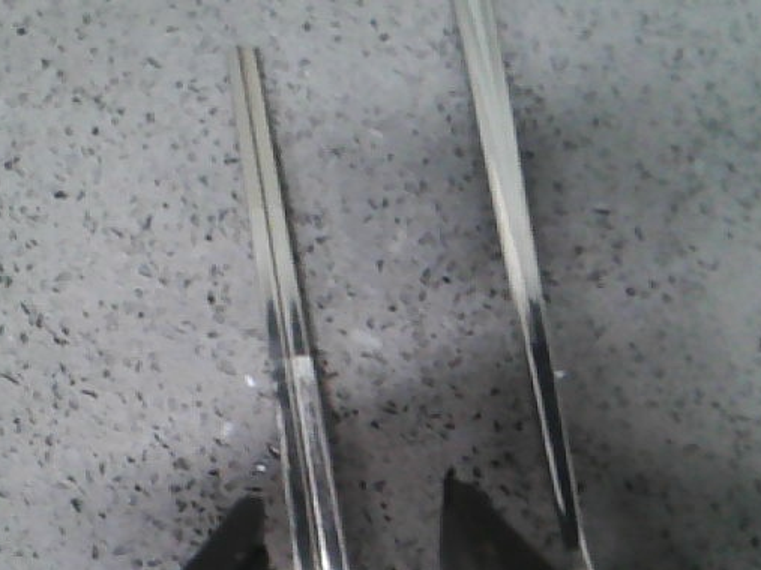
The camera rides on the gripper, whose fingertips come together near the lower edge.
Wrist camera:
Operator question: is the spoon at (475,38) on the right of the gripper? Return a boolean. True
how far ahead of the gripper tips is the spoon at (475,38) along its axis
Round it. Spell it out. Nine centimetres.
